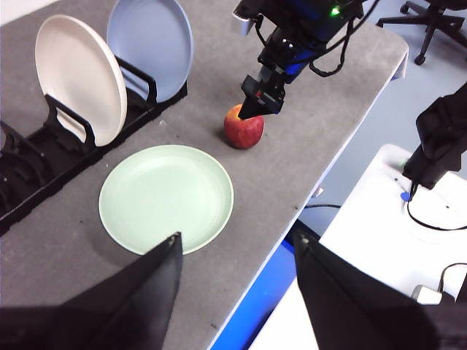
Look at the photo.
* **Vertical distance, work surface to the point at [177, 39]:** 4.4 in
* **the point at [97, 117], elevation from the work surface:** 2.0 in
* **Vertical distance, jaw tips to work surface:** 13.6 in
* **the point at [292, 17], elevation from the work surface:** 9.6 in
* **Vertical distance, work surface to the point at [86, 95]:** 2.8 in
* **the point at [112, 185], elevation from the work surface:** 0.9 in
